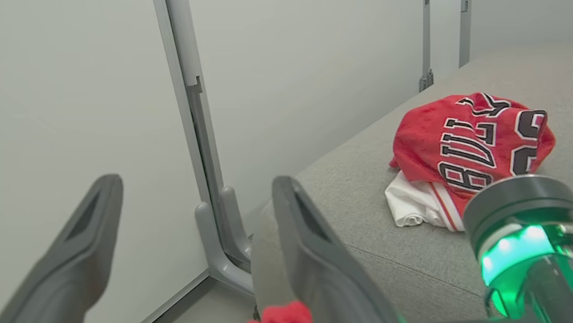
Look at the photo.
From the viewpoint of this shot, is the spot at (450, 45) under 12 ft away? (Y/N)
Y
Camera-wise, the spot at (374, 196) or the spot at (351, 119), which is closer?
the spot at (374, 196)
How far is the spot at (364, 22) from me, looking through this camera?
~4.0 ft
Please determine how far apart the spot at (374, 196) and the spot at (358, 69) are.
~2.5 ft
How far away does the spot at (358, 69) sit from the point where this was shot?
~4.1 ft
